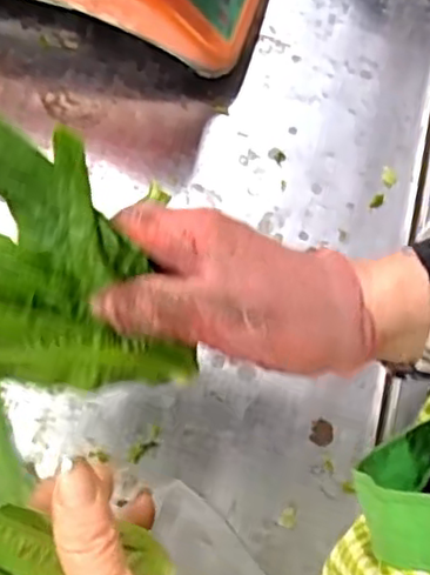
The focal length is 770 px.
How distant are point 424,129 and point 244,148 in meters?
0.134

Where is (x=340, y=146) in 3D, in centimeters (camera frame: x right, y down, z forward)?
(9.0, -10.2, 55.0)

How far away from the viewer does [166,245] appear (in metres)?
0.349

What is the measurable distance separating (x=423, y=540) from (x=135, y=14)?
388 millimetres

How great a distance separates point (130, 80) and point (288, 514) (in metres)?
0.315

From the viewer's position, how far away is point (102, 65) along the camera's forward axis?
0.556 metres

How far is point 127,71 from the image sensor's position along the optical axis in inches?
21.80

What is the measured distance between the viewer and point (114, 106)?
55.6cm

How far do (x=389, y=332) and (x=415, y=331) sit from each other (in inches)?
0.45

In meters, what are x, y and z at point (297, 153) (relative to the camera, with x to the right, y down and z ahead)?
(0.059, -0.096, 0.545)

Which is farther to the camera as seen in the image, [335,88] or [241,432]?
[335,88]

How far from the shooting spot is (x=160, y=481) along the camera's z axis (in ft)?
1.512

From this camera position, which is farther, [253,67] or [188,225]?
[253,67]

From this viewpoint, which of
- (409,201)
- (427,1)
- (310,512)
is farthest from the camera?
(427,1)

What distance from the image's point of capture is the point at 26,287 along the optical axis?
354mm

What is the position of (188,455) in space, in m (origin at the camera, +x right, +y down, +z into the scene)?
(-0.016, 0.099, 0.470)

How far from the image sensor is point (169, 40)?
51.4 centimetres

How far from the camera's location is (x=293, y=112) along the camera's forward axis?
1.823 feet

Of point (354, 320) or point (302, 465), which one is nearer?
point (354, 320)

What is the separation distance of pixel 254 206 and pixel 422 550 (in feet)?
1.085

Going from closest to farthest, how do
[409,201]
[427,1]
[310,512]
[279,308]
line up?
1. [279,308]
2. [310,512]
3. [409,201]
4. [427,1]

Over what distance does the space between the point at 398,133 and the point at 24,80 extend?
27.9 cm

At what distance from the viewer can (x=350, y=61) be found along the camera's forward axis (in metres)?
0.575
